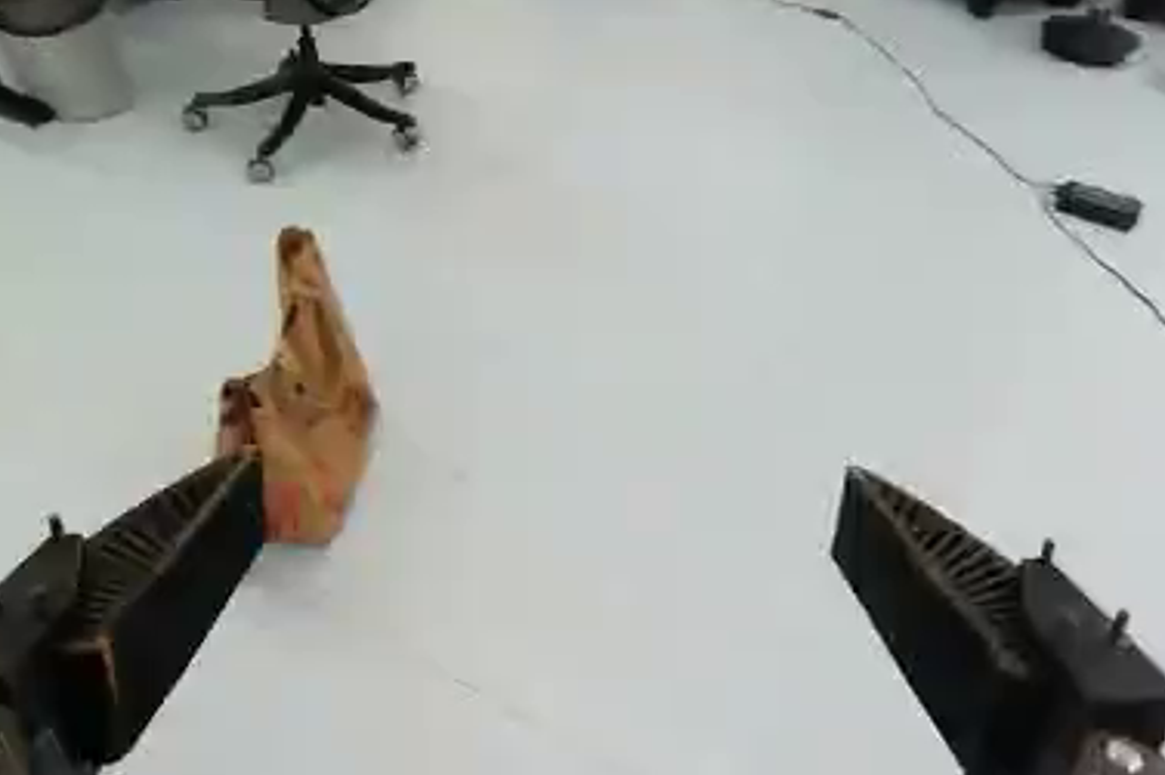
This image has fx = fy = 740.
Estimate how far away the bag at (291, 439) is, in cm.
112.4
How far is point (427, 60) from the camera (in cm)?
253.8
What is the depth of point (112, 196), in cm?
184.8
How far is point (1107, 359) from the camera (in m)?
1.450
